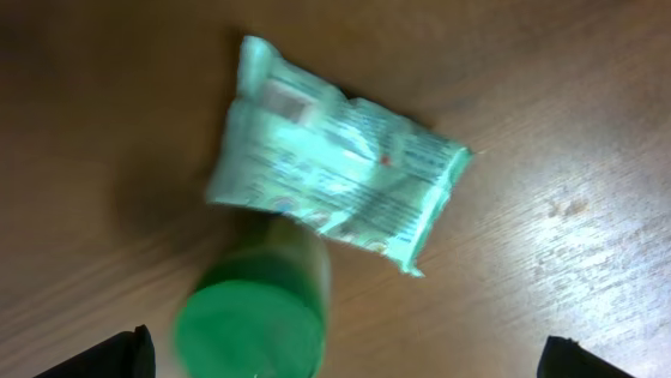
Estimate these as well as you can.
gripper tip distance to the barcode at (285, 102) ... 13.5 cm.
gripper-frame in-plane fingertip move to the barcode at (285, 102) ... 2.6 cm left and 4.2 cm up.
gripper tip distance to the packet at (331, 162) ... 11.8 cm.
